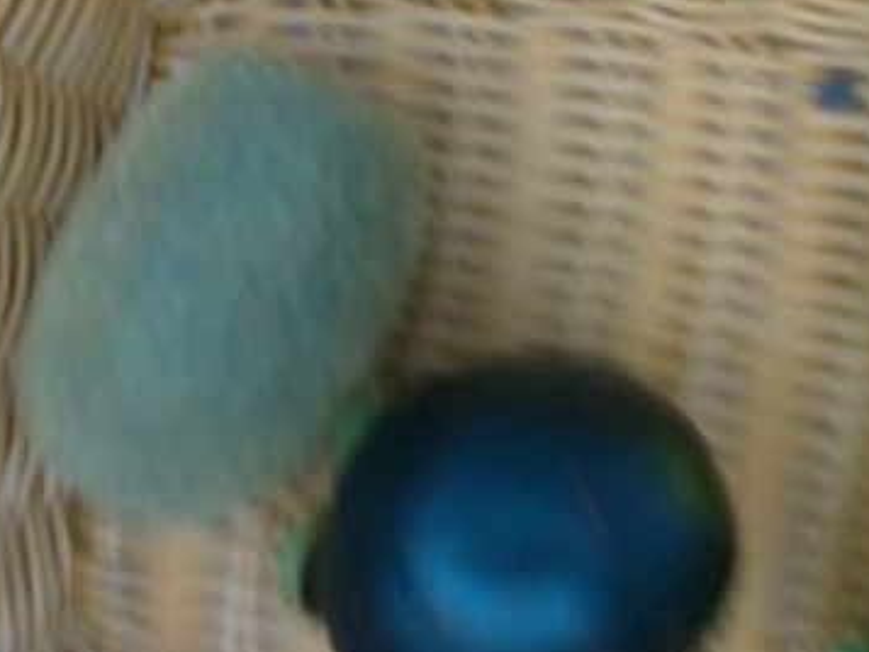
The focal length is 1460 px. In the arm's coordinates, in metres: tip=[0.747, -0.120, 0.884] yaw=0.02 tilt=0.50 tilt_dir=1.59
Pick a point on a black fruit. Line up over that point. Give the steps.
Black fruit: at (524, 553)
Going straight down, the gripper lands at: (349, 490)
Offset right in the picture ~ 0.023 m
Offset up in the picture ~ -0.007 m
Picture right, in the arm's axes = (cos(yaw), sin(yaw)) = (cos(0.02), sin(0.02)) = (1.000, 0.020)
Picture up, in the arm's axes = (-sin(yaw), cos(yaw)) = (-0.020, 1.000)
Move = offset right * picture right + offset up * picture up = 0.023 * (1.000, 0.020) + (-0.007) * (-0.020, 1.000) = (0.023, -0.007) m
New position = tip + move = (0.747, -0.120) + (0.023, -0.007) = (0.770, -0.127) m
Length of the move = sqrt(0.023**2 + (-0.007)**2) = 0.024 m
Lined up before the move (within 0.02 m)? 0.024 >= 0.02, so no
